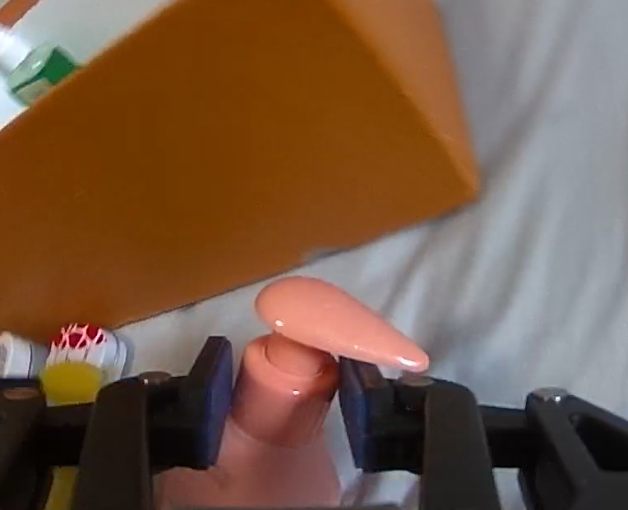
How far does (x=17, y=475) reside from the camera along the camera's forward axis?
6.8 cm

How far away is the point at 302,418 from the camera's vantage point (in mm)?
125

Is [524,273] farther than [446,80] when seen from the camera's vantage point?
No

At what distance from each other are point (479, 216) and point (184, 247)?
108mm

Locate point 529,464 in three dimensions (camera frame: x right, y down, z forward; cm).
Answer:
(3.2, 3.2, 8.3)

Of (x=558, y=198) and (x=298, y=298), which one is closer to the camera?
(x=298, y=298)

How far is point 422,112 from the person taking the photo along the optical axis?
0.573ft

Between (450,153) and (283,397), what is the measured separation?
101 millimetres

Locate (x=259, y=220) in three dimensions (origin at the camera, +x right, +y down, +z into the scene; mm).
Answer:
(-19, -12, 213)

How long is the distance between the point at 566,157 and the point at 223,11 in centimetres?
12.0

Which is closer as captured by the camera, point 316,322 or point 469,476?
point 469,476

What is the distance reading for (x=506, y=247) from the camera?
0.621 ft

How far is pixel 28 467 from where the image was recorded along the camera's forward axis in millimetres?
72

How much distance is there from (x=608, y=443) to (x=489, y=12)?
21.4cm

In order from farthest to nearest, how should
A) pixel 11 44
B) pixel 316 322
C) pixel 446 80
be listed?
pixel 11 44 → pixel 446 80 → pixel 316 322

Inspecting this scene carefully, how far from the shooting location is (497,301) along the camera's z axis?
0.182 m

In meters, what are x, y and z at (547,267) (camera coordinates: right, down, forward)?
(0.071, 0.005, 0.177)

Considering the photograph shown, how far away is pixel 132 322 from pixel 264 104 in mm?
151

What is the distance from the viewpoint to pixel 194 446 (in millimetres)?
92

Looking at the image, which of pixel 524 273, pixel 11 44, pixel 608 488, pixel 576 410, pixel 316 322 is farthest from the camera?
pixel 11 44

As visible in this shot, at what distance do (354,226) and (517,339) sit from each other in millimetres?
72

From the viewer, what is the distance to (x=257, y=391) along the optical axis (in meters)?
0.124

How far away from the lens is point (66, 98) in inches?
6.61
